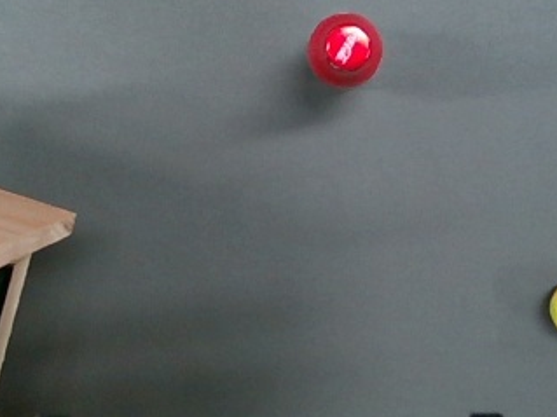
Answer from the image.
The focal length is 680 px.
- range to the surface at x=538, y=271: 606 mm
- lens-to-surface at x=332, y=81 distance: 447 mm
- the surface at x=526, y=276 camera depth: 607 mm
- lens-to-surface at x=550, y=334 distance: 615 mm
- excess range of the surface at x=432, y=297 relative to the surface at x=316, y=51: 185 mm
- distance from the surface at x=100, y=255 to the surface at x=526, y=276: 390 mm
